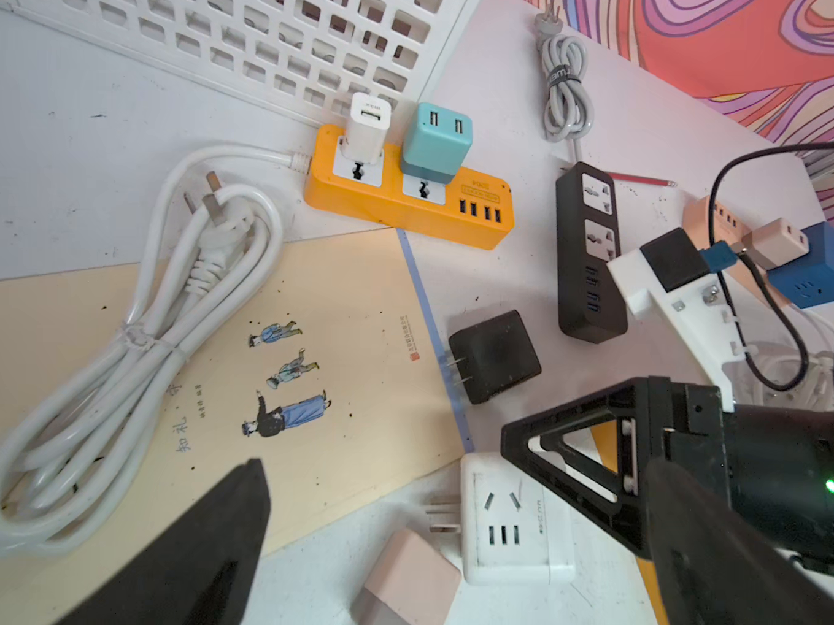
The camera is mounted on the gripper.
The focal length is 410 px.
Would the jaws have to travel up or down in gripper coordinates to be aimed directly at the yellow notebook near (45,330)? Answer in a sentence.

For pointing at the yellow notebook near (45,330), the required vertical shift in the gripper's frame is down.

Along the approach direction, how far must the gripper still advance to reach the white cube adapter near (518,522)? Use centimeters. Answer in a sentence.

Projected onto the approach axis, the distance from the fingertips to the white cube adapter near (518,522) comes to 7.6 centimeters.

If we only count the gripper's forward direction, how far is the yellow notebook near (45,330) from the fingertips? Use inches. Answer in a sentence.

Depth-wise, along the approach, the yellow notebook near (45,330) lies in front of the fingers by 4.2 inches.

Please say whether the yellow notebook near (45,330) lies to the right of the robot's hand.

no

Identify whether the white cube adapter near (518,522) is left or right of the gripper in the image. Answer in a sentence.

With respect to the fingers, the white cube adapter near (518,522) is located on the right.

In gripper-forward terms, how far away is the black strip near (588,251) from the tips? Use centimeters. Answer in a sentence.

The forward distance from the fingertips along the gripper's axis to the black strip near (588,251) is 26.0 centimeters.

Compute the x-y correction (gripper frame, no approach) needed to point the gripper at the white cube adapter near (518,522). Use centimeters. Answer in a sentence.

The alignment correction needed for the white cube adapter near (518,522) in the gripper's frame is 3.6 centimeters right and 13.4 centimeters down.

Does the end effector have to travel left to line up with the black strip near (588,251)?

no

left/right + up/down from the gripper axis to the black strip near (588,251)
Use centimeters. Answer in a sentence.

Aligning the claw with the black strip near (588,251) in gripper coordinates takes 11.9 centimeters right and 7.2 centimeters down.

